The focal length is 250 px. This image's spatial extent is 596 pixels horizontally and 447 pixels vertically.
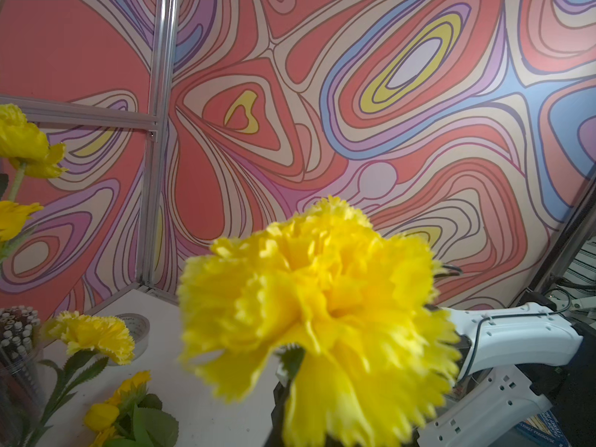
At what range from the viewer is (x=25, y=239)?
1.634ft

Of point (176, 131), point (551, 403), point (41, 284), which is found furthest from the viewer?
point (176, 131)

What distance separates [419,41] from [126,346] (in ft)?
2.186

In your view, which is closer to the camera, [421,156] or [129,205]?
[421,156]

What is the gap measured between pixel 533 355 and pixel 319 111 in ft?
1.804

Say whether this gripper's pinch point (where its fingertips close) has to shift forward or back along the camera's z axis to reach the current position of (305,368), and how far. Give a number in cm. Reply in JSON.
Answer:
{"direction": "back", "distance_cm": 2.9}

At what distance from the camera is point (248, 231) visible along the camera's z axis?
70.9 cm

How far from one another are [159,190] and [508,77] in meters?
0.885

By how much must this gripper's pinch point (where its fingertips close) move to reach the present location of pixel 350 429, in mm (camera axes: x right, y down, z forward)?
(8, -4, -37)

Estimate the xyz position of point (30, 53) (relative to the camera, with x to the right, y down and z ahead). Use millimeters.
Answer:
(-428, -256, 419)

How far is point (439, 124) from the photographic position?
532 millimetres

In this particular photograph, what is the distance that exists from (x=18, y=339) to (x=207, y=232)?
0.416m

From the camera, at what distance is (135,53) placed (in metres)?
0.575

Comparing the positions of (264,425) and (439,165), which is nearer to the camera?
(264,425)

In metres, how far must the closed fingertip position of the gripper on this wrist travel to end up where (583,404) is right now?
0.455

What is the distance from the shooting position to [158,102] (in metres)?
0.652

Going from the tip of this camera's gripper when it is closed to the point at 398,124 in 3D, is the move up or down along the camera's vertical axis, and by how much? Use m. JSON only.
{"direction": "up", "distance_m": 0.258}

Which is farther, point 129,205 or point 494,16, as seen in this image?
point 129,205

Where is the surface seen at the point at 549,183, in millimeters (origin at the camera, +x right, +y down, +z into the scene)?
(557, -83, 523)

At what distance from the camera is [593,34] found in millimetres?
439

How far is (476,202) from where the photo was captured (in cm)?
56.0

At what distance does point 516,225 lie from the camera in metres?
0.559

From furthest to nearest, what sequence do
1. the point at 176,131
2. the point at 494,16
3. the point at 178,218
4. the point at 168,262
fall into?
1. the point at 168,262
2. the point at 178,218
3. the point at 176,131
4. the point at 494,16

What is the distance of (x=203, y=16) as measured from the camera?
1.940 feet

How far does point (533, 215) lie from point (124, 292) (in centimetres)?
107.9

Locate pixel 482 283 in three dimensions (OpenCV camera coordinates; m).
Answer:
(0.466, 0.141, 0.609)

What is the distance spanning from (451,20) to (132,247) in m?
0.941
